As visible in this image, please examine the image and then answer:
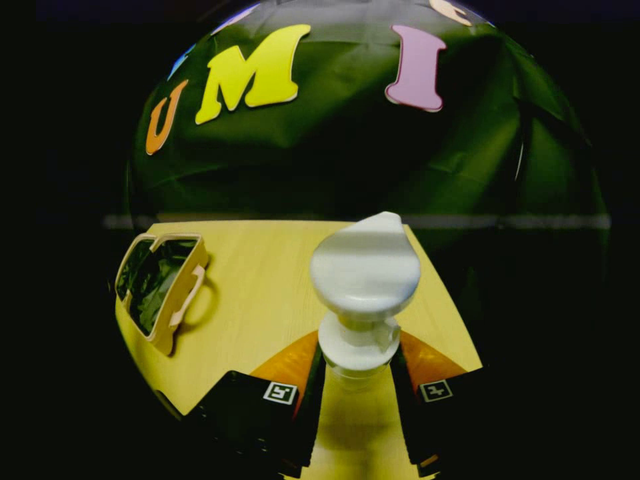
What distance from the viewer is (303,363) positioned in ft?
0.310

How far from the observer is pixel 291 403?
2.32 inches

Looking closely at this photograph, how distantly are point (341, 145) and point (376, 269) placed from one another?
55.0cm

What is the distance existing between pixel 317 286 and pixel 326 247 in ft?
0.065

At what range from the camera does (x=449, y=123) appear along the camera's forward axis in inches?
18.29

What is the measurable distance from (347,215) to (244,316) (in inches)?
17.98

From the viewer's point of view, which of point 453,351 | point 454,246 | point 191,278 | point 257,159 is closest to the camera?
point 453,351

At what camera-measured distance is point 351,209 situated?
0.653 m

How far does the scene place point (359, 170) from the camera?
578 mm

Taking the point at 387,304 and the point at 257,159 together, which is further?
the point at 257,159

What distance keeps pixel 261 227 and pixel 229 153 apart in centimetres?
27.3

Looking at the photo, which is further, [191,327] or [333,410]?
[191,327]

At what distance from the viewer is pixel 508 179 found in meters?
0.538

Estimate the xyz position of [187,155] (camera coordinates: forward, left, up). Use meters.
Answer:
(0.550, 0.426, 0.310)

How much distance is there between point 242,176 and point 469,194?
0.721m

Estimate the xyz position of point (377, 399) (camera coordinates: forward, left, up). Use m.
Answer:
(0.202, -0.066, -0.231)

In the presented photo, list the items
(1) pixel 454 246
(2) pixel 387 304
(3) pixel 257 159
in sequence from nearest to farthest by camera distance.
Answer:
1. (2) pixel 387 304
2. (3) pixel 257 159
3. (1) pixel 454 246

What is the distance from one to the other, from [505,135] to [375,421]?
0.892m

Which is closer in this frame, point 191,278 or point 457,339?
point 457,339

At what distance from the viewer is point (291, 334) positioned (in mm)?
308

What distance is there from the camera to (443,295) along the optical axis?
15.04 inches

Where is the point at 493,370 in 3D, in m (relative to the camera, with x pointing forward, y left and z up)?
(0.053, -0.071, -0.061)

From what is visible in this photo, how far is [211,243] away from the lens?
0.535 m
